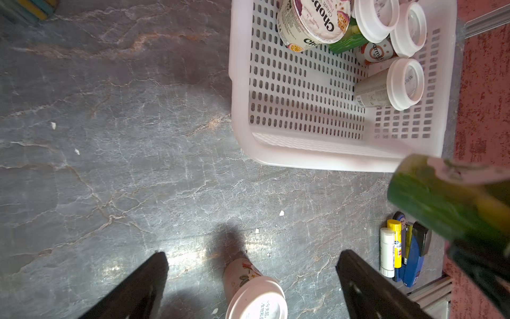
Depth-wise, along the approach, the yellow glue stick located at (394, 224) lies in front of the fingers by 9 in.
To center on the yellow glue stick located at (394, 224), the arm must translate right.
